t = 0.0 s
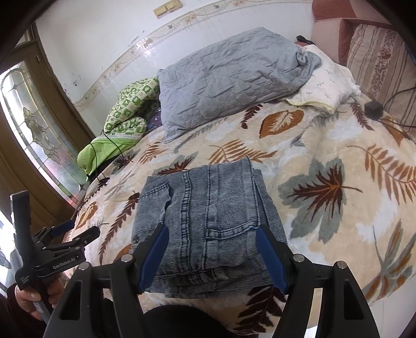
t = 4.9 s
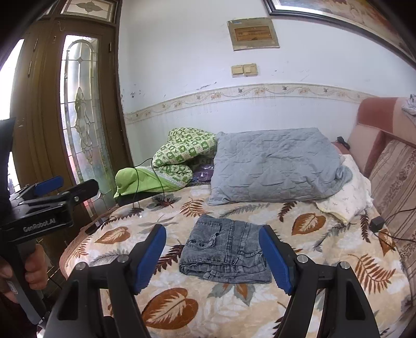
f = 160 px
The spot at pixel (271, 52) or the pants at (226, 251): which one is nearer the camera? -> The pants at (226, 251)
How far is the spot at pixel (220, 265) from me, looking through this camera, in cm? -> 34.8cm
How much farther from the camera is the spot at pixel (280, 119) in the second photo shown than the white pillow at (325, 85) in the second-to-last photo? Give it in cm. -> 61.4cm
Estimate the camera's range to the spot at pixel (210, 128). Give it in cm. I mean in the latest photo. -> 109.2cm
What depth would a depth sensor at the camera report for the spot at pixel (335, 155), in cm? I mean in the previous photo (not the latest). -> 23.2cm
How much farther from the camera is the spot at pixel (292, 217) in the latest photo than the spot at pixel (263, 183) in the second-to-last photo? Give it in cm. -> 30.4cm
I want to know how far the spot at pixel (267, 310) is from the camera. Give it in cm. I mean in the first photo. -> 13.8cm
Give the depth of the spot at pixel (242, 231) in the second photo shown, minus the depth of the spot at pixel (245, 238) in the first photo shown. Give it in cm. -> 29.1cm
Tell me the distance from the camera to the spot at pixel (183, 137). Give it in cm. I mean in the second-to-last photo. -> 57.7cm
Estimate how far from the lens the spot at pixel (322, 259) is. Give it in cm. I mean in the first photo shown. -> 14.3cm
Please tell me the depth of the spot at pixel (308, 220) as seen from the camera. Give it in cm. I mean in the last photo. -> 50.5cm
